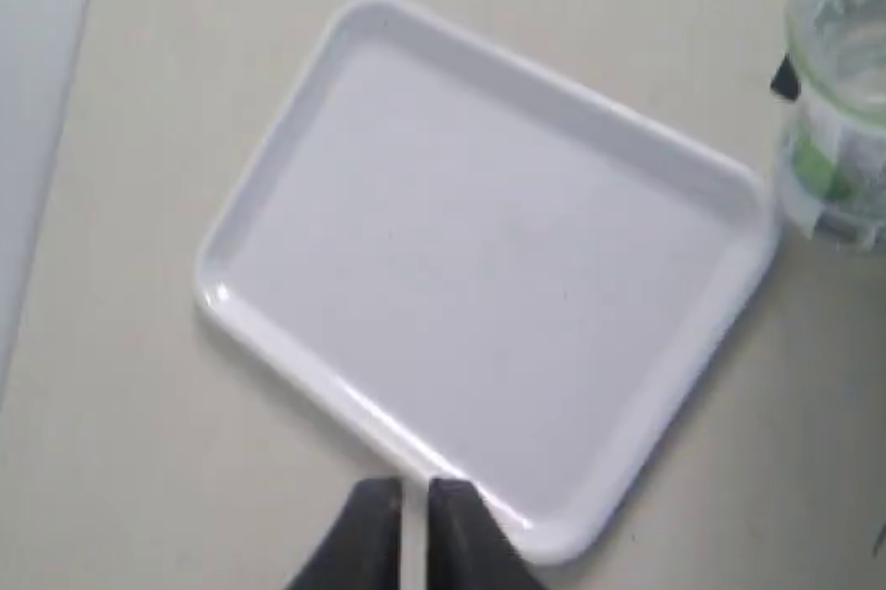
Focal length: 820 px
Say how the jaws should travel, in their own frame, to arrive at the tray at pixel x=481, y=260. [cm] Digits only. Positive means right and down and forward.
[+3.3, +4.1, +28.8]
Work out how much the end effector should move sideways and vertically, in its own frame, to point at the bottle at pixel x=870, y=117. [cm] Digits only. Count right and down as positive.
[+12.9, -4.4]
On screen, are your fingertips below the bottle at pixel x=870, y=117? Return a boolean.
True
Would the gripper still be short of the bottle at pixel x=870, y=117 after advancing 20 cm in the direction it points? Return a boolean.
False
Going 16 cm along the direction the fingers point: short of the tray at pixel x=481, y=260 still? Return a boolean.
True
